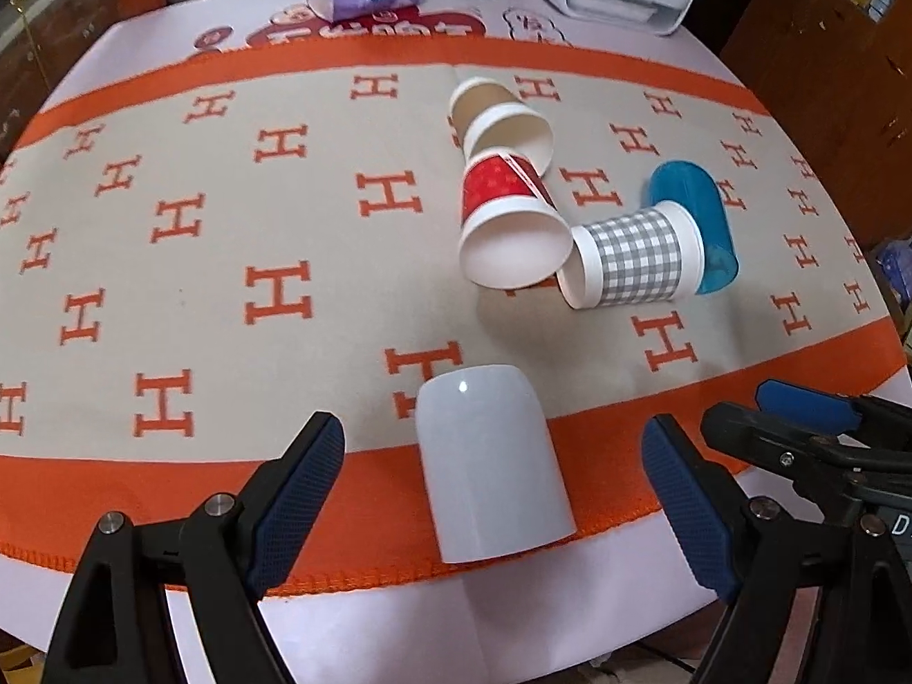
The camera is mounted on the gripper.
Q: If the white glossy cup at (498, 500) were put where the red paper cup at (514, 241) is and the red paper cup at (514, 241) where the white glossy cup at (498, 500) is, would the red paper cup at (514, 241) be moving toward the camera?
(1) no
(2) yes
A: 2
Q: Would the red paper cup at (514, 241) need a longer hook than the white glossy cup at (498, 500) to pull it in to the camera?
(1) no
(2) yes
A: 2
